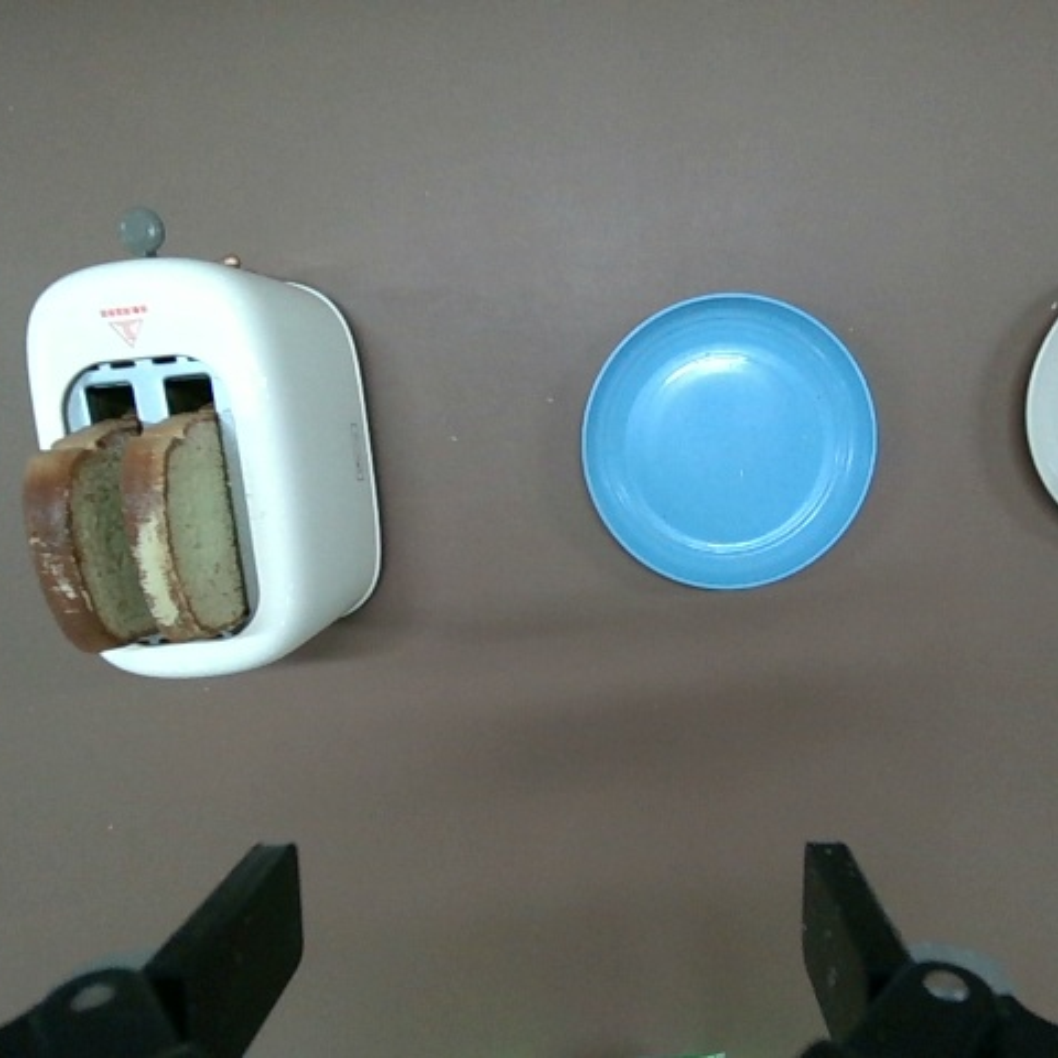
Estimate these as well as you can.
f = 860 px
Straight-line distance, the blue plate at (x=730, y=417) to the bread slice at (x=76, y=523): 394 millimetres.
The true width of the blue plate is 198 millimetres.
